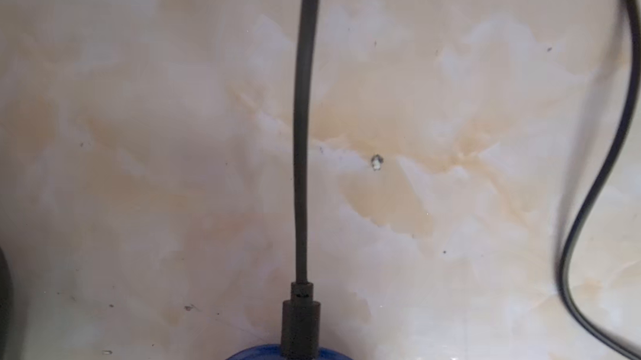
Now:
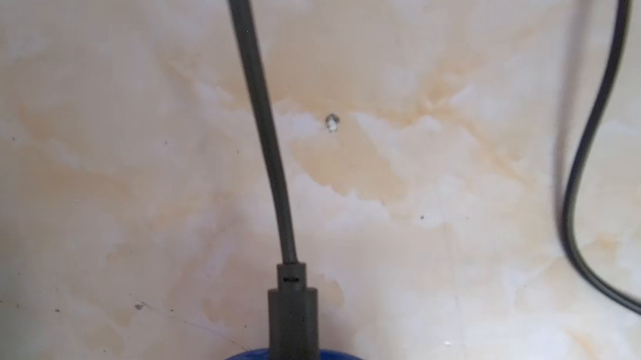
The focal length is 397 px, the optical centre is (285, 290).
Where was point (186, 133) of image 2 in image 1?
[246, 157]
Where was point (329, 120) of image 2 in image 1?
[374, 160]
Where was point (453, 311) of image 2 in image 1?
[461, 333]
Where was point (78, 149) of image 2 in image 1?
[143, 161]
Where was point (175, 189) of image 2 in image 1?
[231, 206]
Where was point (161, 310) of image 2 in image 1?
[208, 313]
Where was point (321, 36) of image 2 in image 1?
[375, 84]
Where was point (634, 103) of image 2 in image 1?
[628, 173]
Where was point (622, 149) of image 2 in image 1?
[613, 210]
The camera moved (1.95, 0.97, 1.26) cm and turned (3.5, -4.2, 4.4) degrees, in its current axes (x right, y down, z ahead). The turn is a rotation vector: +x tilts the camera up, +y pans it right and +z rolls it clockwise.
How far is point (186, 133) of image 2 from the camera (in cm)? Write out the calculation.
Match in image 1: (246, 157)
Lens distortion: small, but non-square pixels can throw off triangulation
Depth by eye: about 9.8 cm
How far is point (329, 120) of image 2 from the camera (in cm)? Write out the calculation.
Match in image 1: (374, 160)
Lens distortion: small, but non-square pixels can throw off triangulation
Depth by eye: about 9.7 cm
